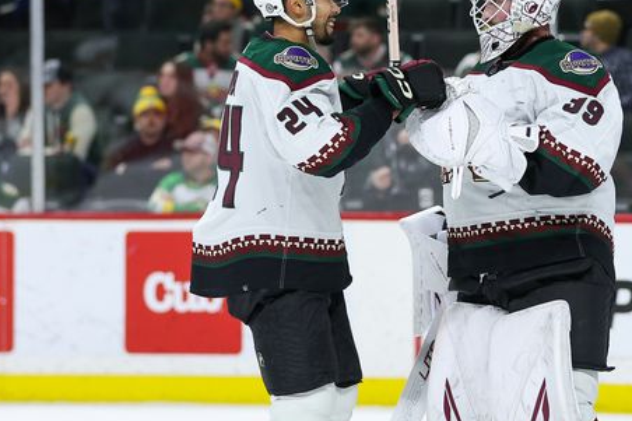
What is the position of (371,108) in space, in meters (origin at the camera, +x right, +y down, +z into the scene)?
(0.11, -0.21, 9.07)

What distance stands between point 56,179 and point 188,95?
0.73 metres

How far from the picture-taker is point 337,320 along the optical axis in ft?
31.4

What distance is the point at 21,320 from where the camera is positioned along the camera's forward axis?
18839 mm

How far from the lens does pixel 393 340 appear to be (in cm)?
1832

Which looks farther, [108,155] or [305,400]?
[108,155]

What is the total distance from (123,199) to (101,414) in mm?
1589

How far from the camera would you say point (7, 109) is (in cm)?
1956

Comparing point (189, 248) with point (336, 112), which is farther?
point (189, 248)

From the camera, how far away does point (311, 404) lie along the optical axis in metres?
9.29

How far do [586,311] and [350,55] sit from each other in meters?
10.3

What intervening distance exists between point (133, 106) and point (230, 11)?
114 centimetres

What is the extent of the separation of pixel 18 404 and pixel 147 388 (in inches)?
21.9

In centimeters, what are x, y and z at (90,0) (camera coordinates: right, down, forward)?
(-107, -100, 2089)

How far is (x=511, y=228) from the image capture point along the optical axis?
30.3 feet

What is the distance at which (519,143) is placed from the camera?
8.87 m

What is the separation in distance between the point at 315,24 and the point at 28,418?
8.16 meters

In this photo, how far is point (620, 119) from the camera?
9.10 m

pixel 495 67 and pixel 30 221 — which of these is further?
pixel 30 221

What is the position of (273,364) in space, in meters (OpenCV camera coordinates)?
(-0.09, 0.33, 9.30)

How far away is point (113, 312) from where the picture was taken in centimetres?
1877
